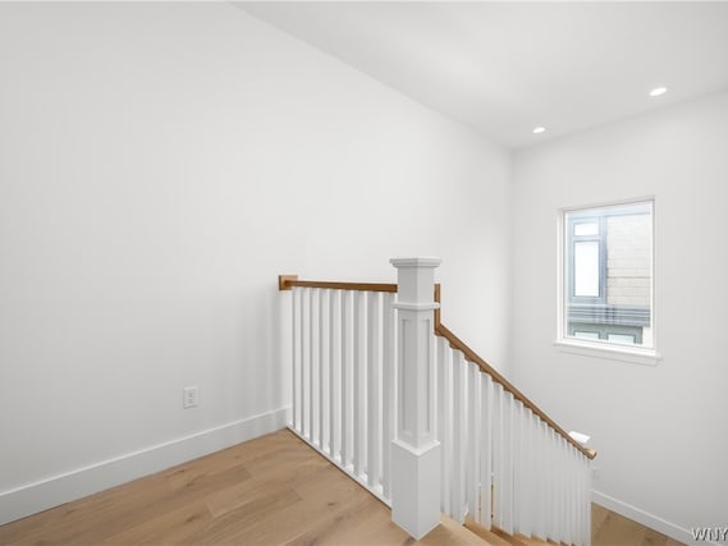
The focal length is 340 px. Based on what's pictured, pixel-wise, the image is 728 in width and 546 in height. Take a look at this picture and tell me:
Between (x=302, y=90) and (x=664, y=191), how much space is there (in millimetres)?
3339

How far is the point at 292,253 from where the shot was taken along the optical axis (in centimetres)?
217

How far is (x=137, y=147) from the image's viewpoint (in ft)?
5.29

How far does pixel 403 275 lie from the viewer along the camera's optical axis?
4.25 ft

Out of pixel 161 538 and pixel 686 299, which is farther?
pixel 686 299

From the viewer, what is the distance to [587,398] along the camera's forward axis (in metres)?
3.60

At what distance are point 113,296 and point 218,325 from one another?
1.65 feet

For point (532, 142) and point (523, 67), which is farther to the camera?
point (532, 142)

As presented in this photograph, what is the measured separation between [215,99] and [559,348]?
4.00 meters

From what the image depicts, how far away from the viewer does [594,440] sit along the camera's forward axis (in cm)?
356

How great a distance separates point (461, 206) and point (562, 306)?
1707 millimetres

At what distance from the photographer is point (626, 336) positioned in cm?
354

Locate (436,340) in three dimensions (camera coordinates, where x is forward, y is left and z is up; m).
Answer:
(1.45, -0.31, -0.29)

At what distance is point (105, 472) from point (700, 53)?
14.2ft

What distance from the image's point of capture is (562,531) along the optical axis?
2310 mm

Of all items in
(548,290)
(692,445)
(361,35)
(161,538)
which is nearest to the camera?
(161,538)

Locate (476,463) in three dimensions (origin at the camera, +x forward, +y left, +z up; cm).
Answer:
(164, -54, -91)

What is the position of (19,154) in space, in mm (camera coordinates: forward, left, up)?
(1345, 1389, 480)

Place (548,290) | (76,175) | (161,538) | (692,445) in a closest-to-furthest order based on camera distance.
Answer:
(161,538) < (76,175) < (692,445) < (548,290)

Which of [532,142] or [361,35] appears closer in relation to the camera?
[361,35]

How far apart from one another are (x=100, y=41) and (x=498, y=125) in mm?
3346

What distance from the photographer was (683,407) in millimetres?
3047

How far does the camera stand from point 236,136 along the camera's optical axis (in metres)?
1.93
